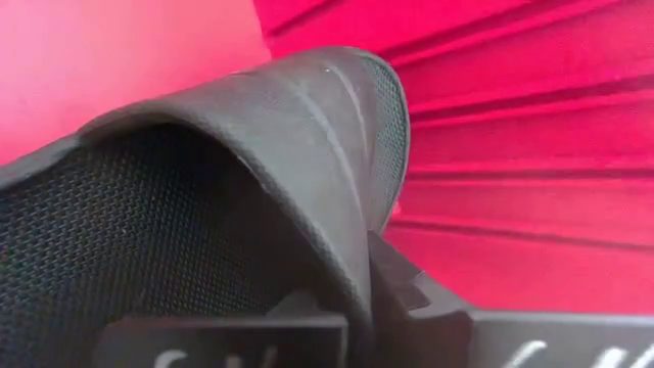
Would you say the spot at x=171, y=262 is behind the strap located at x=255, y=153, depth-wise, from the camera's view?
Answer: yes
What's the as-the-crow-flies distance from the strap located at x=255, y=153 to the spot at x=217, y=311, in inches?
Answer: The distance is about 3.1 inches.
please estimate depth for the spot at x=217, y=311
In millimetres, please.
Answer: Roughly 120 millimetres.
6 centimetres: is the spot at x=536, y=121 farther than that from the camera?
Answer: yes
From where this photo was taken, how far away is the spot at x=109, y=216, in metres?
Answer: Close to 0.098 metres.
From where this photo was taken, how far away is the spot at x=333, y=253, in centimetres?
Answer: That's 6.9 centimetres.
